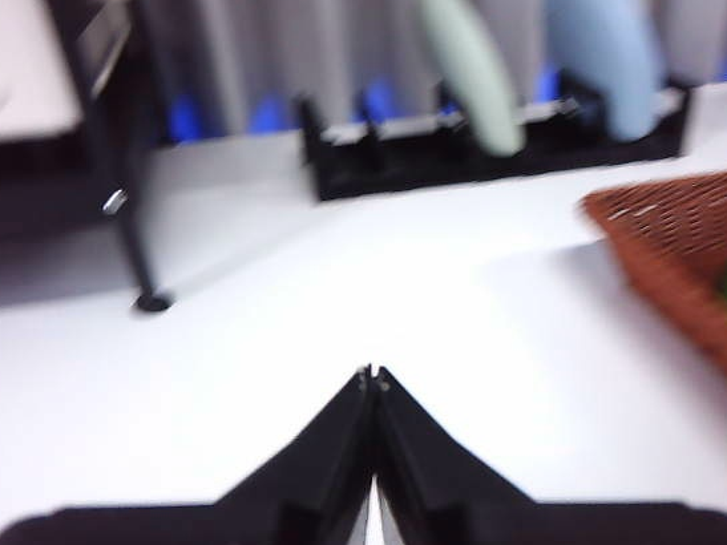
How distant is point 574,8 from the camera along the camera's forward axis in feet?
1.951

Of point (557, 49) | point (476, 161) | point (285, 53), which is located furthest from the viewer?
point (285, 53)

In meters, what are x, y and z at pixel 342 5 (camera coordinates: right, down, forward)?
(-0.026, -0.322, 0.727)

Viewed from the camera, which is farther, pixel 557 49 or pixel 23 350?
pixel 557 49

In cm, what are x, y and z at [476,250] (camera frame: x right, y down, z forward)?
(9.4, -1.8, 50.0)

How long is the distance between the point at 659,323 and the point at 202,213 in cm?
40.4

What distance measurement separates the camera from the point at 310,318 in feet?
1.419

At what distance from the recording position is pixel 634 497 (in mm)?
297

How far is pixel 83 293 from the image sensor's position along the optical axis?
0.474m

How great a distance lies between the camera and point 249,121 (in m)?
0.782

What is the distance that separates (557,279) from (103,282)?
1.169ft

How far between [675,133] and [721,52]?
294mm

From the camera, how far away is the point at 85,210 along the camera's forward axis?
15.29 inches

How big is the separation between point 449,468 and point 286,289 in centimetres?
38.6

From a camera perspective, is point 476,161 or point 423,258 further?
point 476,161

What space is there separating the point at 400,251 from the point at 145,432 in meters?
0.245

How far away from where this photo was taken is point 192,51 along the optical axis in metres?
0.734

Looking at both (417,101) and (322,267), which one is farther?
(417,101)

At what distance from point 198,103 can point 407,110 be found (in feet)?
0.897

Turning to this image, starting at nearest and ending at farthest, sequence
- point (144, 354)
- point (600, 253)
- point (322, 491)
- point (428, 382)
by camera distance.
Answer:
point (322, 491), point (428, 382), point (144, 354), point (600, 253)

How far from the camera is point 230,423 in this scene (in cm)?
35.2

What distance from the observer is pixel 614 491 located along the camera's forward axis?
0.987 feet

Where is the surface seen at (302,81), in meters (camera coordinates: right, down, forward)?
(-0.078, -0.243, 0.768)
